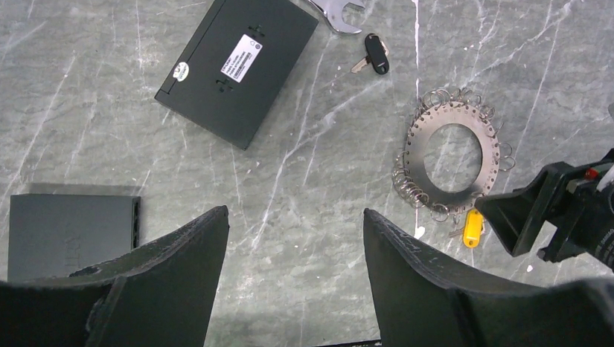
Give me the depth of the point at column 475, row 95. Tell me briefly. Close to 16.2 in.
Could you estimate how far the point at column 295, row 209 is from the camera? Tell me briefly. Close to 14.2 in.
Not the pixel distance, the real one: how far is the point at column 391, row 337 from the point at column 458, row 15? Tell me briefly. Close to 17.0 in.
